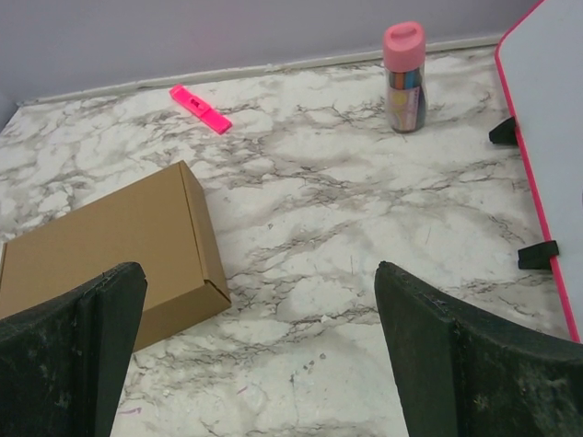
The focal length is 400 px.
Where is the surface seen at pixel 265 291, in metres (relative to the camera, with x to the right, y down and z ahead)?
(-0.028, 0.079, 0.433)

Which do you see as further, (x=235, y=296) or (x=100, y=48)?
(x=100, y=48)

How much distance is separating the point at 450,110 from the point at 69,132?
25.30 inches

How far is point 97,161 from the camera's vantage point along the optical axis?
64.2cm

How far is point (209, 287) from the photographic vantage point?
39.2cm

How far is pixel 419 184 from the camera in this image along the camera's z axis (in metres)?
0.457

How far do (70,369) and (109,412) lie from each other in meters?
0.031

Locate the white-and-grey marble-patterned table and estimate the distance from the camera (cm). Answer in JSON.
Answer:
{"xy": [320, 227], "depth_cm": 45.8}

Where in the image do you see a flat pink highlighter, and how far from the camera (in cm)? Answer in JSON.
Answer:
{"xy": [200, 109], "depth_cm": 62.4}

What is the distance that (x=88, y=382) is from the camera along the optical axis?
0.333 feet

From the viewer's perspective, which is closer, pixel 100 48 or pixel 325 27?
pixel 325 27

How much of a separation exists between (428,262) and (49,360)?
37.2 cm

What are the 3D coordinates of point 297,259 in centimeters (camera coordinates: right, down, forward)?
(0.6, 4.6, 44.4)

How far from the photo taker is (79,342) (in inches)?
3.82

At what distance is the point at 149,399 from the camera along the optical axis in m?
0.398

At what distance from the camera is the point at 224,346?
0.410 metres

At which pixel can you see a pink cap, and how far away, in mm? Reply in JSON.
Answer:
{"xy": [404, 49], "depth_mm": 405}

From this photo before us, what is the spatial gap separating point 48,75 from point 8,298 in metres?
0.539

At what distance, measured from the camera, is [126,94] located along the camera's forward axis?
2.409 ft
